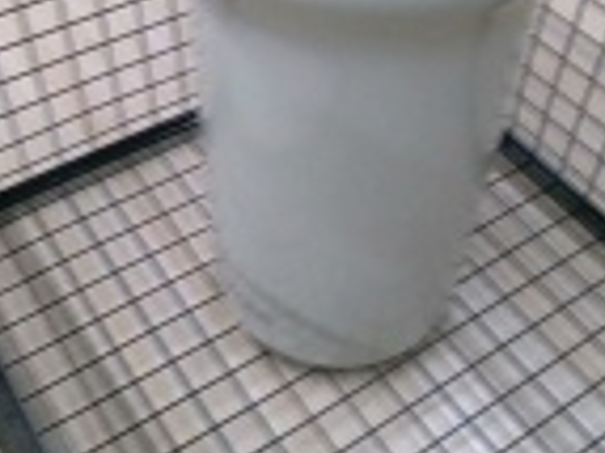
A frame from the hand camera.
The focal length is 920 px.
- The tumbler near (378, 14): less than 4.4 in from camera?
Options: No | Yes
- No
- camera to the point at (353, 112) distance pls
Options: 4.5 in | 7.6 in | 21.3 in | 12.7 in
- 7.6 in
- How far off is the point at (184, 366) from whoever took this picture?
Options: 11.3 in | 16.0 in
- 11.3 in
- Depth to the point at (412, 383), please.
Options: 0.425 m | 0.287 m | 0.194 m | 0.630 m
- 0.287 m
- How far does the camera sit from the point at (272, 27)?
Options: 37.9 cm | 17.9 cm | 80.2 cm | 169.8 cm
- 17.9 cm
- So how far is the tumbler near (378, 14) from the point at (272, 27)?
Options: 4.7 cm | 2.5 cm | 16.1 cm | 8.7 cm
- 2.5 cm
